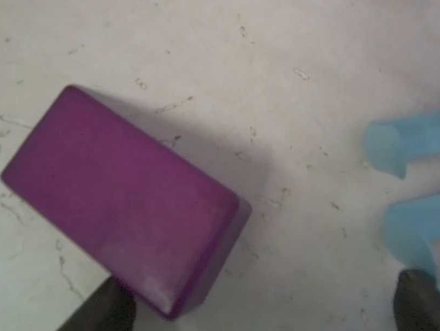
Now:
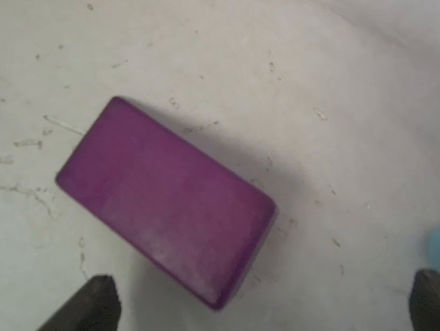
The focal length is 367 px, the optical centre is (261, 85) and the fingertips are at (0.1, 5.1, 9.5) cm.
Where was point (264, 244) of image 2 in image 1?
[243, 230]
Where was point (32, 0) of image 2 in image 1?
out of view
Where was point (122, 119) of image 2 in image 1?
[74, 111]
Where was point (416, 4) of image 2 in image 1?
out of view
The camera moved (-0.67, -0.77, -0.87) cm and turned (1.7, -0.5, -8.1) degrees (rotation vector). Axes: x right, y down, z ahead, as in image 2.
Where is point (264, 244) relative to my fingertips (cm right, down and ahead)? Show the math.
Same point in image 1: (243, 230)
Lens distortion: small, but non-square pixels can throw off triangulation
Depth by eye ~ 12.2 cm
Right of the camera ~ 0.1 cm
Down from the camera ~ 4.9 cm
From the fingertips = (right, down, depth) - fingertips = (0.1, 4.9, 12.2) - (0.1, 5.1, 9.5) = (0.0, -0.2, 2.7) cm
Between the fingers? no
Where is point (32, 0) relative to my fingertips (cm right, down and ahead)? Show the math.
Same point in image 1: out of view, so can't triangulate
Depth by eye ~ 11.3 cm
Right of the camera ~ -7.1 cm
Down from the camera ~ -2.4 cm
From the fingertips = (right, down, depth) - fingertips = (-7.1, -2.4, 11.3) - (0.1, 5.1, 9.5) = (-7.2, -7.5, 1.8) cm
Between the fingers? no
